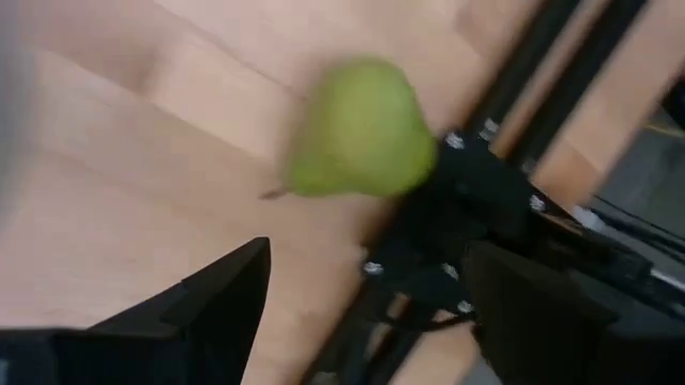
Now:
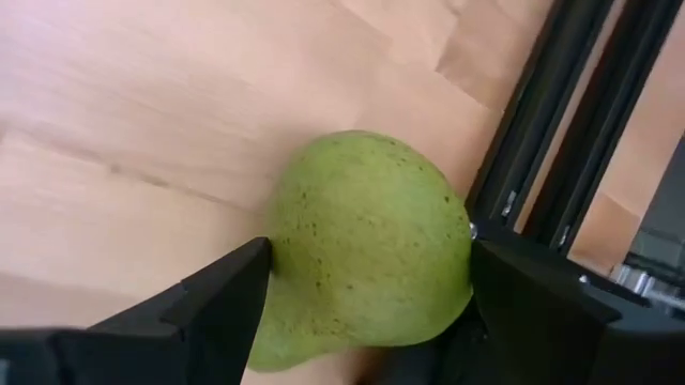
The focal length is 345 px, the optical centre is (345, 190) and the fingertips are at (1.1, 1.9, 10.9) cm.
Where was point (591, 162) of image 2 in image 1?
[558, 112]
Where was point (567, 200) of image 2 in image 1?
[533, 138]
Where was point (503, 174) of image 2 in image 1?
[488, 110]
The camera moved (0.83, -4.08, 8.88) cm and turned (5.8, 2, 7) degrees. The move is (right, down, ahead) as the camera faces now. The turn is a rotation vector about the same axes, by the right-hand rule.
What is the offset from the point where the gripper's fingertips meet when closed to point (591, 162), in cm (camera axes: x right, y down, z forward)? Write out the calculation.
Same point in image 1: (558, 112)
Lens distortion: small
Corrected for the turn = (558, 112) rotated by (-5.8, -2, -7) degrees = (529, 126)
Shift in x = 529 - 591 = -62 px
Pixels from centre = 529 - 345 = 184 px
Depth = (focal length × move right - pixels from centre × move ahead) / shift = (345 × 0.83 - 184 × 8.88) / (-62) = (286.35 - 1633.92) / (-62) = -1347.57 / (-62) = 21.7 cm
Right of the camera ≈ 15.7 cm
Down from the camera ≈ -1.8 cm
From the fingertips = (right, down, depth) - fingertips = (15.7, -1.8, 21.7) - (1.1, 1.9, 10.9) = (14.6, -3.7, 10.8) cm
Between the fingers? no
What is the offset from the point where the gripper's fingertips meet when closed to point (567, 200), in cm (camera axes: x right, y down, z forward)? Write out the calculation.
Same point in image 1: (533, 138)
Lens distortion: small
Corrected for the turn = (533, 138) rotated by (-5.8, -2, -7) degrees = (510, 153)
Shift in x = 510 - 567 = -57 px
Pixels from centre = 510 - 345 = 165 px
Depth = (focal length × move right - pixels from centre × move ahead) / shift = (345 × 0.83 - 165 × 8.88) / (-57) = (286.35 - 1465.2) / (-57) = -1178.85 / (-57) = 20.7 cm
Right of the camera ≈ 13.5 cm
Down from the camera ≈ 0.6 cm
From the fingertips = (right, down, depth) - fingertips = (13.5, 0.6, 20.7) - (1.1, 1.9, 10.9) = (12.4, -1.3, 9.8) cm
Between the fingers? no
